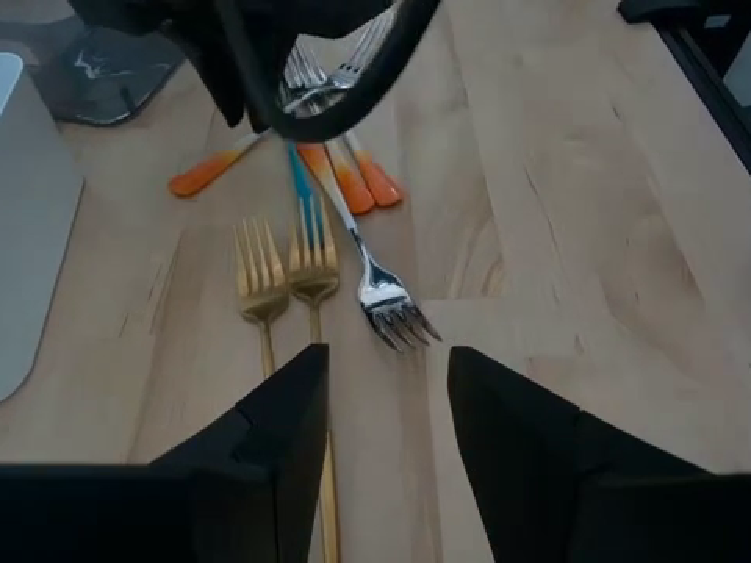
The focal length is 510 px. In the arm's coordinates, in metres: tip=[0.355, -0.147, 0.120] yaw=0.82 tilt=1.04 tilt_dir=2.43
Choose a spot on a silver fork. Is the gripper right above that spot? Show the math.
Silver fork: at (387, 307)
Spot straight below the gripper: (397, 525)
Offset right in the image ~ 0.000 m
Offset up in the image ~ 0.103 m
Image right, in the arm's axes = (cos(yaw), sin(yaw)) = (cos(0.82), sin(0.82)) = (0.682, 0.731)
Image up, in the arm's axes = (-sin(yaw), cos(yaw)) = (-0.731, 0.682)
Move = offset right * image right + offset up * image up = 0.000 * (0.682, 0.731) + 0.103 * (-0.731, 0.682) = (-0.075, 0.070) m
Target = tip + move = (0.355, -0.147) + (-0.075, 0.070) = (0.280, -0.077) m
Distance to move = sqrt((-0.075)**2 + 0.070**2) = 0.103 m
Lined up (within 0.02 m)? 0.103 >= 0.02, so no
